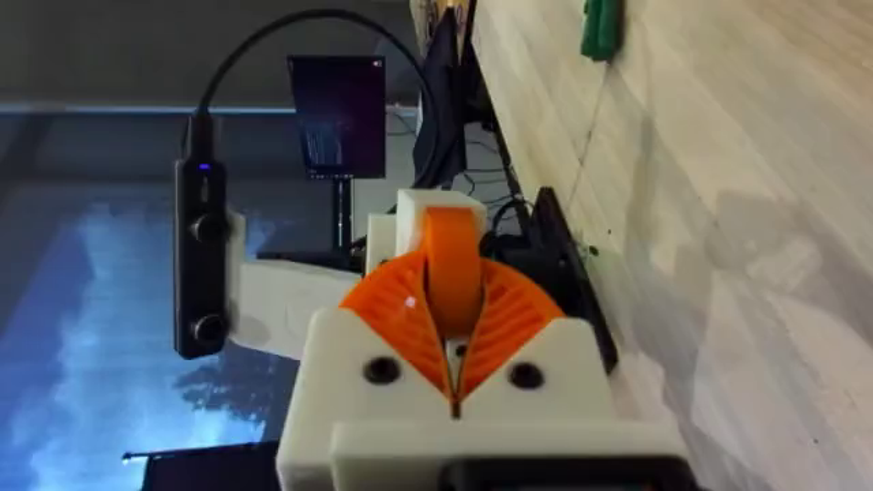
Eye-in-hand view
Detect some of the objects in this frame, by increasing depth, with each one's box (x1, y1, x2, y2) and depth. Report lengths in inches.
1. green plastic object: [581, 0, 623, 61], 14.6 in
2. black computer monitor: [413, 8, 467, 187], 34.9 in
3. black computer monitor: [288, 56, 386, 180], 77.4 in

